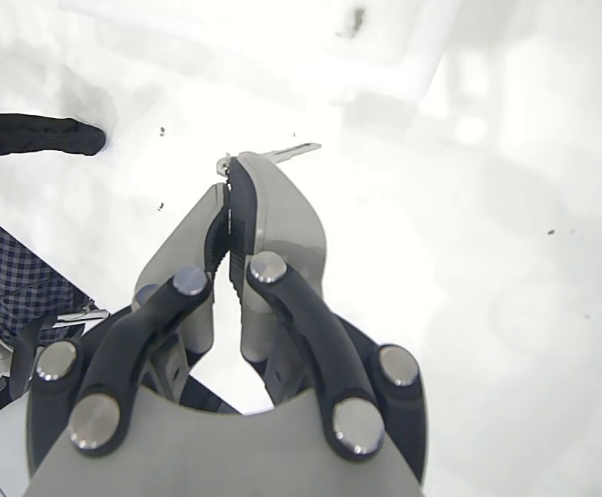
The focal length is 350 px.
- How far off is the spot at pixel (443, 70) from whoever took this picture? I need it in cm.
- 21.0 centimeters.
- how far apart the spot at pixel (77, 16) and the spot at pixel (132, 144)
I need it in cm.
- 14.0 centimeters.
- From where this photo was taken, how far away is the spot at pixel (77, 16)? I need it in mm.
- 274 millimeters.
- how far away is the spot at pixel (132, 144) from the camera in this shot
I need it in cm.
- 32.3 centimeters.
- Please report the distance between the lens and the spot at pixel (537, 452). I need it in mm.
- 317 millimeters.
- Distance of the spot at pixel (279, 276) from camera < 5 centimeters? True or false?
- False.
